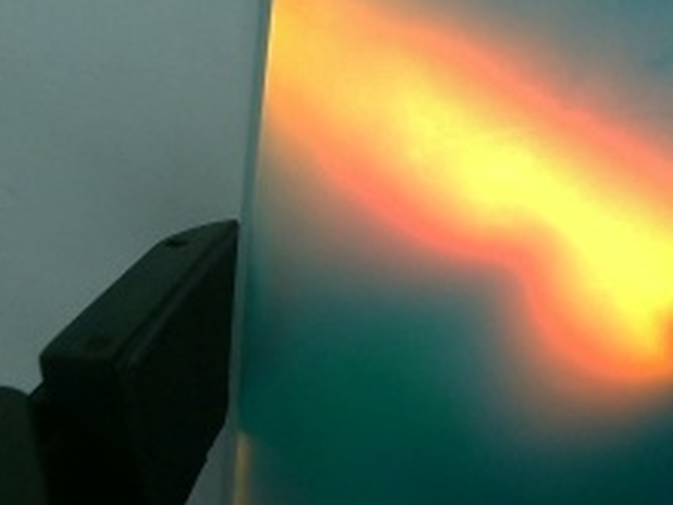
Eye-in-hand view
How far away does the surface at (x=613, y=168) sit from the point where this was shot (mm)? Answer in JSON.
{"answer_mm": 81}

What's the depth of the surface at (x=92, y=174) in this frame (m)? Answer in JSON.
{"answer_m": 0.116}

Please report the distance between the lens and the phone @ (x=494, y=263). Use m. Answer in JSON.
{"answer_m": 0.082}

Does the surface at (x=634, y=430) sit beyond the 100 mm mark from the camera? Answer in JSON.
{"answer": false}

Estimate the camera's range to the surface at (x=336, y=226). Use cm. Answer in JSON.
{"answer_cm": 8.6}

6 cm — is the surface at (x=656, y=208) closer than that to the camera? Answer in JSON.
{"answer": false}

